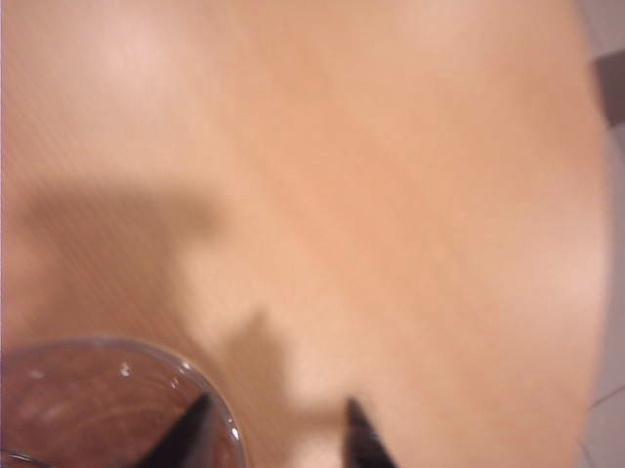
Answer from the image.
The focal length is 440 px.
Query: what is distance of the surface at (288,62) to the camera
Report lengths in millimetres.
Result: 221mm.
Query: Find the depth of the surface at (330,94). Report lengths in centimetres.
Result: 22.3cm.
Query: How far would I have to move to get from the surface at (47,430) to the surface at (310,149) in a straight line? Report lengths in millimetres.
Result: 163mm.
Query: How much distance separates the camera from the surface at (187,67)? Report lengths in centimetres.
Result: 21.0cm.
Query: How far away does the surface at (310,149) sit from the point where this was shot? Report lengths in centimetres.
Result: 21.7cm.
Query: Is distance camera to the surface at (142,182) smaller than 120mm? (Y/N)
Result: N.
